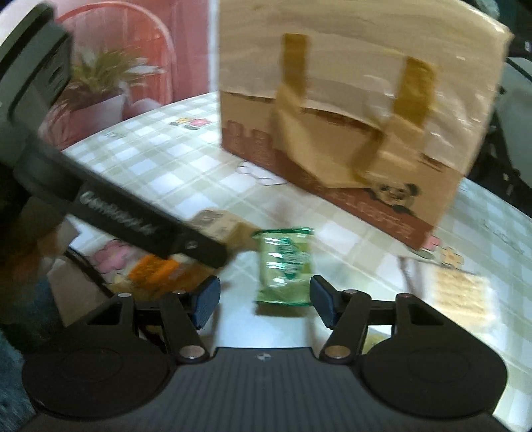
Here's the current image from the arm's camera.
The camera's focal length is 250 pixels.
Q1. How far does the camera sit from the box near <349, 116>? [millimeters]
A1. 186 millimeters

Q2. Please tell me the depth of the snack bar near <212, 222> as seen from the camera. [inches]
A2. 7.6 inches

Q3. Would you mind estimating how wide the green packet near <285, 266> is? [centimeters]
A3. 3.9 centimeters

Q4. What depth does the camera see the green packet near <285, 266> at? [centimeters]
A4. 17.9 centimeters

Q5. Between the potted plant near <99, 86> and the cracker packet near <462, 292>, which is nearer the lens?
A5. The cracker packet

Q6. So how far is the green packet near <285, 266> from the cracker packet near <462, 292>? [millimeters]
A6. 156 millimeters

